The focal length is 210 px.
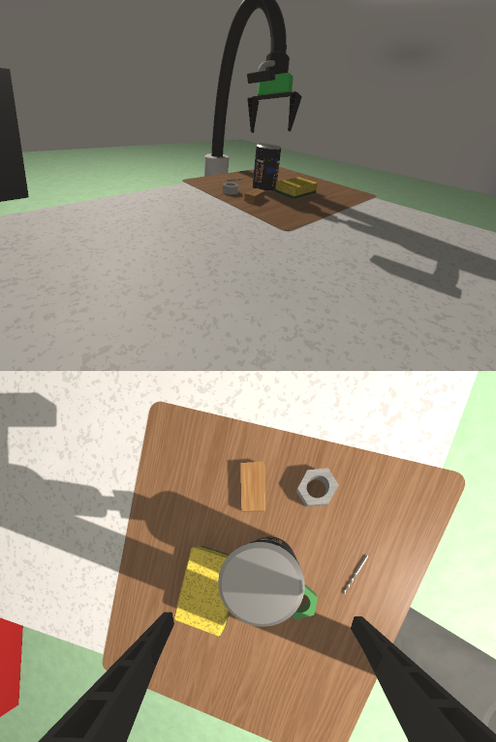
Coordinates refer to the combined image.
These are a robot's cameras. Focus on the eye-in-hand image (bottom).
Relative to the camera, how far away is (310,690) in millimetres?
287

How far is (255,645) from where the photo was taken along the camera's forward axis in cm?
29.2

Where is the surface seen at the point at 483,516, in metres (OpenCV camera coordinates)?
(0.973, -0.166, 0.860)

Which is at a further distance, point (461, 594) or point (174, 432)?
point (461, 594)

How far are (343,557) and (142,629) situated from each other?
0.307 meters

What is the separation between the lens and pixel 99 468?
29.8 centimetres

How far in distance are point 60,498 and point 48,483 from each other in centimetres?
2.9

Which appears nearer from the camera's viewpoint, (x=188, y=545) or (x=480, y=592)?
(x=188, y=545)

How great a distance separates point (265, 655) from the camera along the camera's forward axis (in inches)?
11.49

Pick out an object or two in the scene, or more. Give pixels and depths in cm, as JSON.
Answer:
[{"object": "can", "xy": [261, 583], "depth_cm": 15.4}, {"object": "nut", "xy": [307, 606], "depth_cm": 26.1}, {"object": "block", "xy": [253, 487], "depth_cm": 24.7}, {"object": "sponge", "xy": [202, 592], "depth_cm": 26.3}]

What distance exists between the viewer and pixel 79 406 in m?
0.291

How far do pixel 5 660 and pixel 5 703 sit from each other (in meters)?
0.327

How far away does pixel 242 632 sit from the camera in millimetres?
293

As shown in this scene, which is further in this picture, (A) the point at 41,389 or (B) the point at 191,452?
(A) the point at 41,389

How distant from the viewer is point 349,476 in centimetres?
24.5

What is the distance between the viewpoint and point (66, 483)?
0.310 metres

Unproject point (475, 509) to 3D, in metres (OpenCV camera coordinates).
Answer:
(0.939, -0.194, 0.862)

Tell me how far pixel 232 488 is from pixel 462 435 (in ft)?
3.679
